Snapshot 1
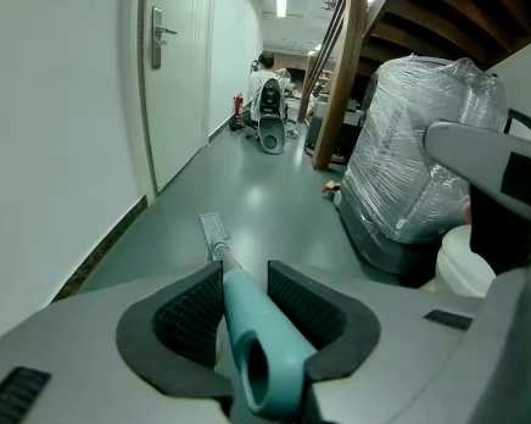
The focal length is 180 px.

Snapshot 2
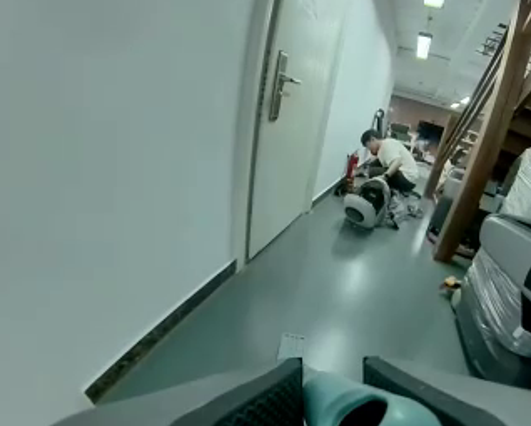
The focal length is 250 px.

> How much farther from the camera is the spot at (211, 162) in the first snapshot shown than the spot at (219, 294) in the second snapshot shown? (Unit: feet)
1.3 ft.
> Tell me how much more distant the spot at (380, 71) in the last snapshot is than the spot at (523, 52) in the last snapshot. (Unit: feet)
8.0 ft.
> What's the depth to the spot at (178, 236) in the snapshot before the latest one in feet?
3.3 ft.
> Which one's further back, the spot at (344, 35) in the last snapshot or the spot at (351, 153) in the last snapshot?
The spot at (351, 153) in the last snapshot.
